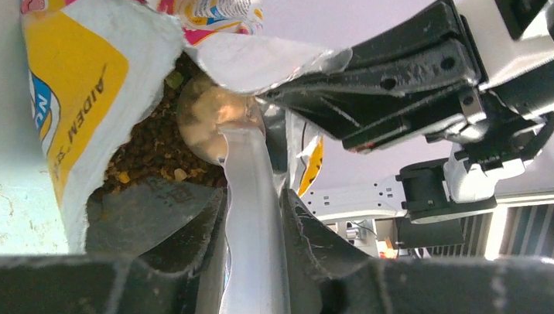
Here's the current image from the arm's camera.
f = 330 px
Q: How much more depth does pixel (x=514, y=228) have than pixel (x=294, y=220)? A rough figure will do.
A: 116 inches
Q: closest to cam between pixel (x=550, y=182) and pixel (x=285, y=304)?
A: pixel (x=285, y=304)
Q: Camera-to-pixel (x=223, y=152) range? A rough figure will do.
A: 7 inches
